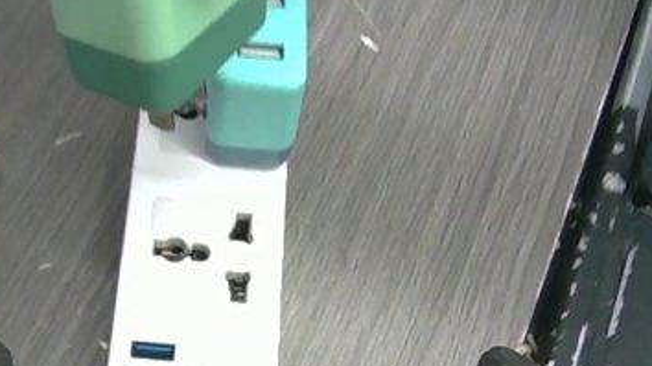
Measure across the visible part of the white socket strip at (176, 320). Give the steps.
Real span ≈ 4.8 cm
Edges: (114, 313), (279, 332)
Span in the image = √((279 - 114)² + (332 - 313)²) = 166 px
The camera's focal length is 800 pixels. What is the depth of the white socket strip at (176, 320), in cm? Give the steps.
Distance from the camera = focal length × real span / span in the image = 800 × 4.8 / 166 = 23.1 cm
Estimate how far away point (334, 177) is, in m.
0.291
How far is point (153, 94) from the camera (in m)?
0.147
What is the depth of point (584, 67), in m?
0.328
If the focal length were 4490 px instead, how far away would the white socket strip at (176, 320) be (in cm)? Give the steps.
Distance from the camera = focal length × real span / span in the image = 4490 × 4.8 / 166 = 129.8 cm
